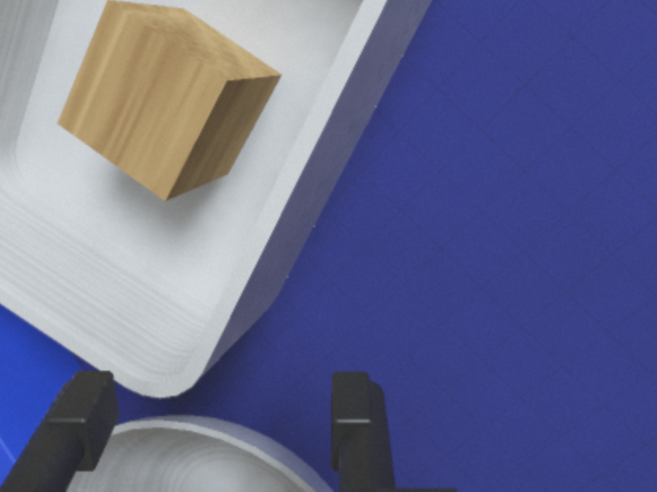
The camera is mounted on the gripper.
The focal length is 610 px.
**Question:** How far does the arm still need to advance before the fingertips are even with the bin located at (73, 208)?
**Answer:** 4.7 inches

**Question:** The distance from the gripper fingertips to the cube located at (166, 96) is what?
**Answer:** 3.6 inches

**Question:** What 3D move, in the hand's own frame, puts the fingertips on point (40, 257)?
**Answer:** left: 3.3 inches / up: 0.0 inches / forward: 3.2 inches

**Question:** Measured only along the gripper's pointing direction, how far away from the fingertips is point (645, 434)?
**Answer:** 1.7 inches

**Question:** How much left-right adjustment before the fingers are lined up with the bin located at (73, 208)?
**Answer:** left: 3.3 inches

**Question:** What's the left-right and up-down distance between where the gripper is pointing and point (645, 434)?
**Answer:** right: 5.6 inches / down: 2.2 inches

